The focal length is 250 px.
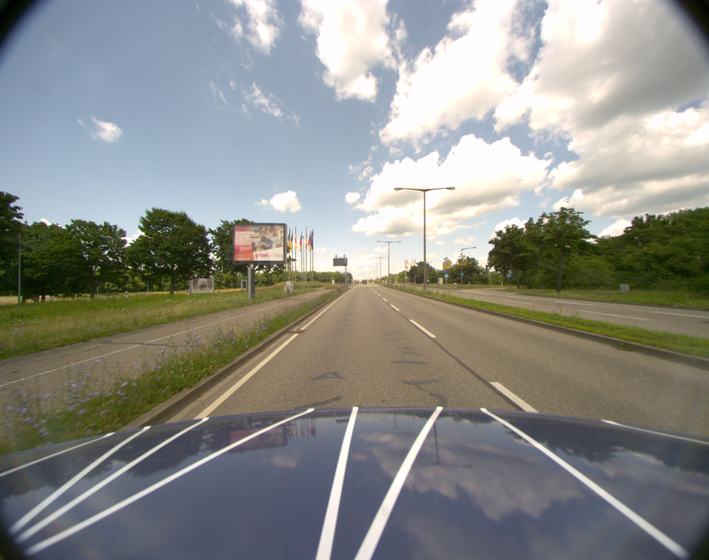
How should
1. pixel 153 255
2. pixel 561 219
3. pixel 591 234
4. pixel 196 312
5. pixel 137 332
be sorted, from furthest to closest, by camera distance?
1. pixel 153 255
2. pixel 561 219
3. pixel 591 234
4. pixel 196 312
5. pixel 137 332

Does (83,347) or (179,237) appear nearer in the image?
(83,347)

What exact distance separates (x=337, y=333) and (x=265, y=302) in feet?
34.2

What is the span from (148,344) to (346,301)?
14692 mm

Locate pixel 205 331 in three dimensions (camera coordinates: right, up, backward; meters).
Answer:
(-4.73, -1.53, -7.82)

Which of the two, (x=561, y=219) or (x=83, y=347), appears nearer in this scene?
(x=83, y=347)

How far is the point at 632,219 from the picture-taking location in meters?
42.2

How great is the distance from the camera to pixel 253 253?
1735cm

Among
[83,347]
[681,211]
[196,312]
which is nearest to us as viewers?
[83,347]

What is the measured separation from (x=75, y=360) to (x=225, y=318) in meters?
5.39

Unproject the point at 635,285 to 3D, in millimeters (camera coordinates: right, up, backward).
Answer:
(27042, -212, -24116)

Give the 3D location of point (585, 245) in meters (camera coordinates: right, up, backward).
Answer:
(22.98, 3.77, -24.91)

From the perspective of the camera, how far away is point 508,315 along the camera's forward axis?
924cm

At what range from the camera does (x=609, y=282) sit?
89.3 feet

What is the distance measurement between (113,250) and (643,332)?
2178 inches

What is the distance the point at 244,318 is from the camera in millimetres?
10368

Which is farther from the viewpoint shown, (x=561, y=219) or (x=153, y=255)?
(x=153, y=255)

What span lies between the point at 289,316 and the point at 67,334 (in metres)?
6.01

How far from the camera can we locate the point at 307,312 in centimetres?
1151

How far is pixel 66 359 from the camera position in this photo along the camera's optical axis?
5.02m

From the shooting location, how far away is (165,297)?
916 inches

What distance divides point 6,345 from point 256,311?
7603mm

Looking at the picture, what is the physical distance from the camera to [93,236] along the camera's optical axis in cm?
3490
